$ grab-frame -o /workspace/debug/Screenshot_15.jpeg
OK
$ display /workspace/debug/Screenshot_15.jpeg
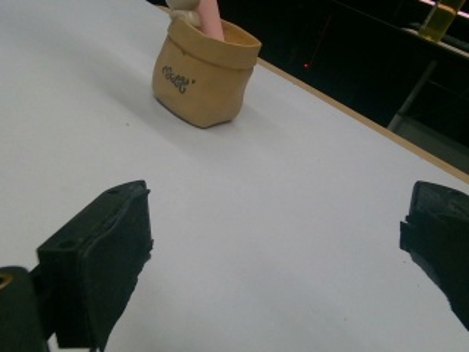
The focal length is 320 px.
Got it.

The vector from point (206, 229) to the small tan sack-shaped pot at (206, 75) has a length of 13.0 cm.
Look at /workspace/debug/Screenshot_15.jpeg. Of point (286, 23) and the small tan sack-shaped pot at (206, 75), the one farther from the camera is point (286, 23).
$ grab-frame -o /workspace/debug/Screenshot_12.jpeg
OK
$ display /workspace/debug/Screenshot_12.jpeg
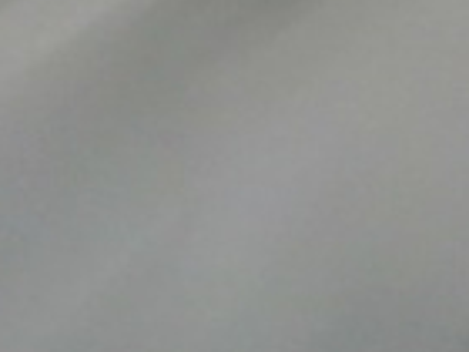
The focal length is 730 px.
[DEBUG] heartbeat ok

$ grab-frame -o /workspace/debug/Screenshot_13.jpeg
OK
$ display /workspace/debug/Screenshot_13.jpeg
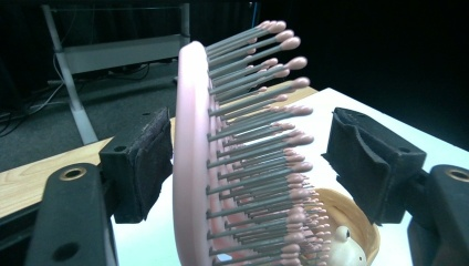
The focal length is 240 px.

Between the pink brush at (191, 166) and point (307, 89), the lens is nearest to the pink brush at (191, 166).
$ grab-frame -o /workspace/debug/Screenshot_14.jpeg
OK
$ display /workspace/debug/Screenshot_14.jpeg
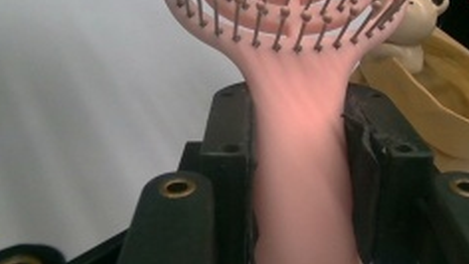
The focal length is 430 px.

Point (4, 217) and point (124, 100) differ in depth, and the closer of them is point (4, 217).
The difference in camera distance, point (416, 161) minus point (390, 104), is -2.0 cm.
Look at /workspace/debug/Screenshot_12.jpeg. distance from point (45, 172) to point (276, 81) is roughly 7.0 cm
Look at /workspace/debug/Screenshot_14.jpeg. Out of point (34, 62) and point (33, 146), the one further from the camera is point (34, 62).
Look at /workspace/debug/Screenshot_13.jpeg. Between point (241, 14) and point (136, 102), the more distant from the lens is point (241, 14).
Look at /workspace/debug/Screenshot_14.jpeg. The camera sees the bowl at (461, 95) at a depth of 21.6 cm.
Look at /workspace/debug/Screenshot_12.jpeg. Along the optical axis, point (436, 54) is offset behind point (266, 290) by 4.4 cm.
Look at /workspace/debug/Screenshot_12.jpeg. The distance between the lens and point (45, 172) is 20.3 cm.
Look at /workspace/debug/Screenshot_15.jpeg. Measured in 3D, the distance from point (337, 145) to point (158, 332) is 26.7 cm.
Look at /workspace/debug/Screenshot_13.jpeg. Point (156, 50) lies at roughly 161.3 cm from the camera.
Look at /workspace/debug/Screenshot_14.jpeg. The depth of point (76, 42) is 25.8 cm.
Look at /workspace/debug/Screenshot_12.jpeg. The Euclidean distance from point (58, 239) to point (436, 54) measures 11.6 cm.
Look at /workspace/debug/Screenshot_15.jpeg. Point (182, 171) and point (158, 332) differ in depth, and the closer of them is point (158, 332).
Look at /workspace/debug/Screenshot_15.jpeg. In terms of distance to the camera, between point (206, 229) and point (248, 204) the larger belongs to point (248, 204).
